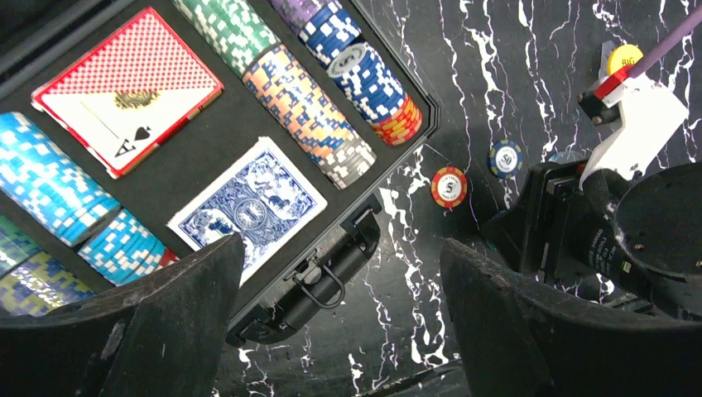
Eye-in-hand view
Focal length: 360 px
Question: How long is a straight line from the fingertips to the red deck at pixel (128, 91)?
a: 340 millimeters
b: 90 millimeters
c: 175 millimeters
d: 661 millimeters
Answer: c

Question: Robot self-check: advance 100 millimeters in gripper direction; still short of the blue deck at pixel (248, 208)?
a: Yes
b: No
Answer: b

Question: Which way is the blue deck at pixel (248, 208) from the gripper, left or right?
a: left
b: right
Answer: a

